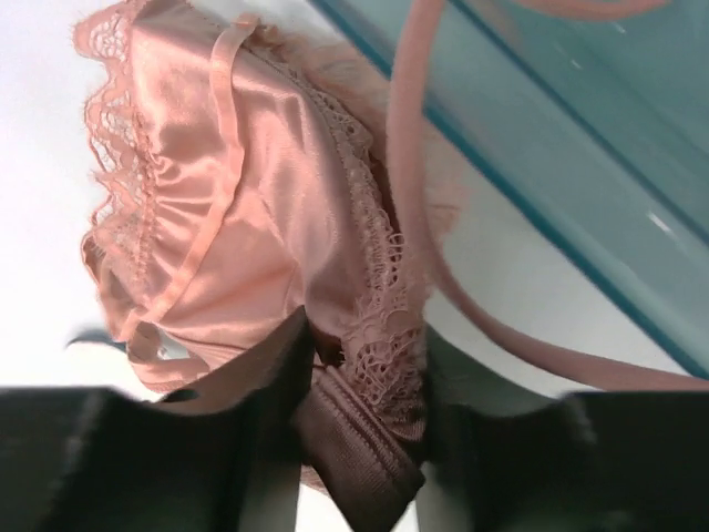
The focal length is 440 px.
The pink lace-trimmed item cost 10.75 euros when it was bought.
Could you check which is nearer to the camera, the spot at pixel (689, 141) or the spot at pixel (562, 232)? Reply in plain English.
The spot at pixel (689, 141) is the nearer one.

Is the spot at pixel (178, 31) nearer the camera than the spot at pixel (83, 55), or is it the reverse? Reply in plain English.
That would be the spot at pixel (178, 31).

Estimate how far from the lens the spot at (244, 200) is. Reply in plain English.
The spot at (244, 200) sits about 0.152 metres away.

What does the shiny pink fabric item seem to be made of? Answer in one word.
Satin

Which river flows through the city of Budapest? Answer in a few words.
The Danube

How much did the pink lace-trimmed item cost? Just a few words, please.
10.75 euros

Distance of the spot at pixel (520, 92) from the lens? Reply in plain English.
Roughly 0.132 metres.

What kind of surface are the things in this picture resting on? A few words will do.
A plain white surface

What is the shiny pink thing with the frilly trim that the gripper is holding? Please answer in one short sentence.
It looks like a pink lingerie garment with lace edging.

